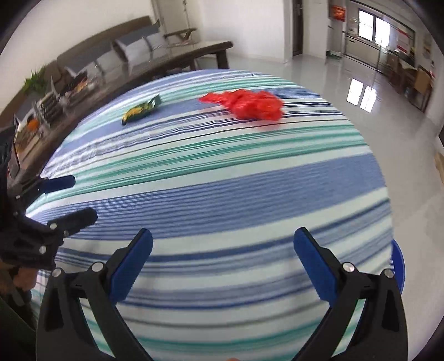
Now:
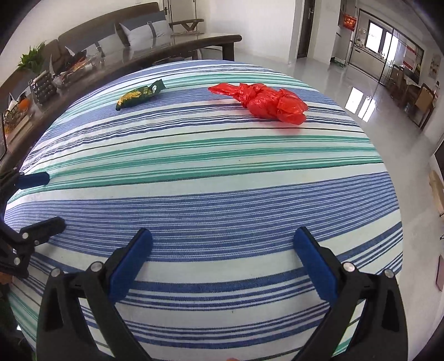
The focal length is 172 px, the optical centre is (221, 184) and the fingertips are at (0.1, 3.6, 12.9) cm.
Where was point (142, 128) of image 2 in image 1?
[145, 139]
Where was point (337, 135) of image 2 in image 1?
[317, 125]
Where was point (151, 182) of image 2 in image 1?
[154, 180]
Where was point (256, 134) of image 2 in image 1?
[241, 133]
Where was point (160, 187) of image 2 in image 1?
[162, 183]
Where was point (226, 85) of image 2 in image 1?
[212, 94]
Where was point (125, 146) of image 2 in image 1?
[133, 154]
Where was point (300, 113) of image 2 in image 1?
[276, 110]
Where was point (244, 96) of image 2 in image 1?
[228, 102]
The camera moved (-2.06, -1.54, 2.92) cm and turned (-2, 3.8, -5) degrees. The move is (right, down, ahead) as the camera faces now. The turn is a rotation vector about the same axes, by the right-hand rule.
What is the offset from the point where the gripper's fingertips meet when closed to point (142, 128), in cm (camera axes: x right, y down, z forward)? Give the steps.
Same point in image 1: (145, 139)
Lens distortion: too large to triangulate
Depth by eye ≈ 18.6 cm
Right of the camera ≈ -9.8 cm
Down from the camera ≈ -6.9 cm
From the fingertips = (right, down, depth) − fingertips = (-9.8, -6.9, 18.6) − (0.1, 3.6, 12.9) = (-9.9, -10.5, 5.7) cm
Between the fingers? no
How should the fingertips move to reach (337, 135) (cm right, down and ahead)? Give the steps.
Same point in image 1: (317, 125)
Lens distortion: too large to triangulate
Depth by eye ≈ 18.0 cm
Right of the camera ≈ 15.1 cm
Down from the camera ≈ -6.4 cm
From the fingertips = (right, down, depth) − fingertips = (15.1, -6.4, 18.0) − (0.1, 3.6, 12.9) = (15.0, -10.0, 5.1) cm
Between the fingers? no
